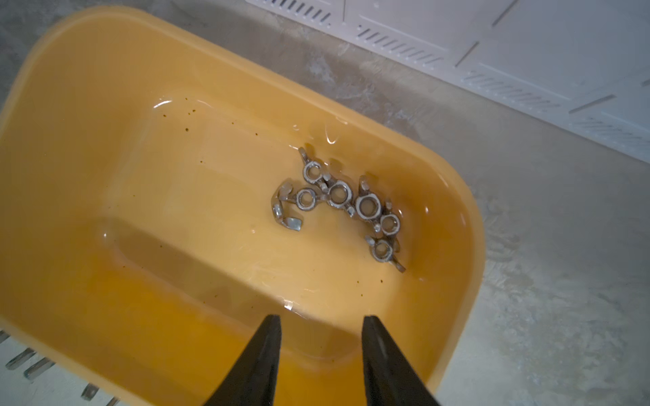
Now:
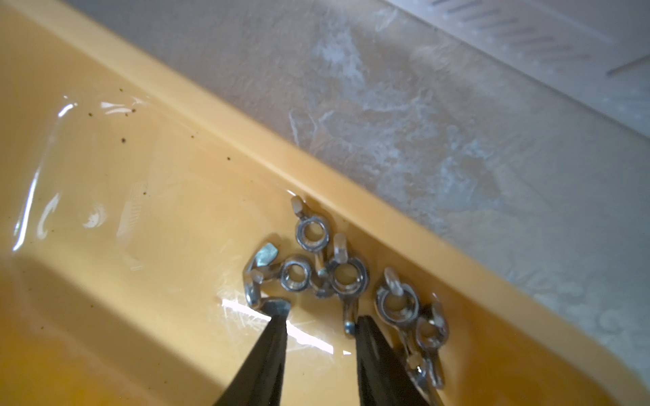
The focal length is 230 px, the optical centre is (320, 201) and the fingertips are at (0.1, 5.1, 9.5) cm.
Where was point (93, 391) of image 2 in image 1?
[166, 303]
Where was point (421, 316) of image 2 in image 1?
[382, 215]
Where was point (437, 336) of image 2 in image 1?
[394, 226]
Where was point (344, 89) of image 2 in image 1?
[324, 88]
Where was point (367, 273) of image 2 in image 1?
[350, 191]
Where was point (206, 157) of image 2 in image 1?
[241, 135]
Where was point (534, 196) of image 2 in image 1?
[439, 138]
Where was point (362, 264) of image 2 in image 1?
[346, 186]
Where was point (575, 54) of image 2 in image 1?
[435, 58]
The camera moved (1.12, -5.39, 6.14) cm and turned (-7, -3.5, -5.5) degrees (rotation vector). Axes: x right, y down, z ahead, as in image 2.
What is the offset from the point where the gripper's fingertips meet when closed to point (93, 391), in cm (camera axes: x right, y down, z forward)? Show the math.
Same point in image 1: (166, 303)
Lens distortion: small
Without the rotation = (166, 303) rotated by (7, 3.5, 5.5) degrees = (184, 255)
Shift in y = 255 - 391 = -136 px
Pixels from centre = 255 - 201 = 54 px
Depth = (focal length · move down - pixels from centre · move ahead) / shift = (230 · (-5.39) - 54 · 6.14) / (-136) = (-1239.7 - 331.56) / (-136) = -1571.26 / (-136) = 11.6 cm
Right of the camera ≈ -11.6 cm
Down from the camera ≈ 9.1 cm
Offset = (right, down, depth) - fingertips = (-11.6, 9.1, 11.6) - (0.1, 5.1, 9.5) = (-11.7, 4.0, 2.1) cm
Between the fingers? no
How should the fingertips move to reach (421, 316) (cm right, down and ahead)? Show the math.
Same point in image 1: (382, 215)
Lens distortion: small
Without the rotation = (382, 215) rotated by (7, 3.5, 5.5) degrees = (397, 194)
Shift in y = 194 - 316 = -122 px
Pixels from centre = 194 - 201 = -7 px
Depth = (focal length · move down - pixels from centre · move ahead) / shift = (230 · (-5.39) - (-7) · 6.14) / (-122) = (-1239.7 - (-42.98)) / (-122) = -1196.72 / (-122) = 9.8 cm
Right of the camera ≈ 4.3 cm
Down from the camera ≈ 4.6 cm
Offset = (right, down, depth) - fingertips = (4.3, 4.6, 9.8) - (0.1, 5.1, 9.5) = (4.2, -0.5, 0.3) cm
Between the fingers? maybe
